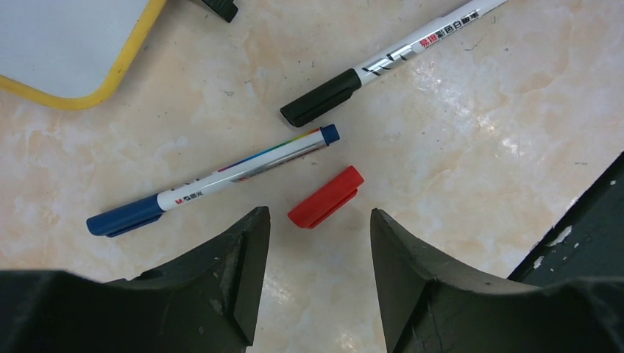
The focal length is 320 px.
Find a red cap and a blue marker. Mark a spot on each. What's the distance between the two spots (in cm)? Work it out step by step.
Red cap: at (326, 196), depth ~ 16.4 cm
Blue marker: at (213, 180), depth ~ 16.3 cm
Gap in the image plane ~ 5.8 cm
Depth gap = 16.4 - 16.3 = 0.1 cm
Straight-line distance = sqrt(gap in the image plane**2 + depth gap**2) = sqrt(5.8**2 + 0.1**2) = 5.8 cm
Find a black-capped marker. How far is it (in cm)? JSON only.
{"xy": [383, 66], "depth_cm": 15.3}
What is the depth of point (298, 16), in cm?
16.2
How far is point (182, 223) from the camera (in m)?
0.17
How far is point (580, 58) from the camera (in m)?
0.16
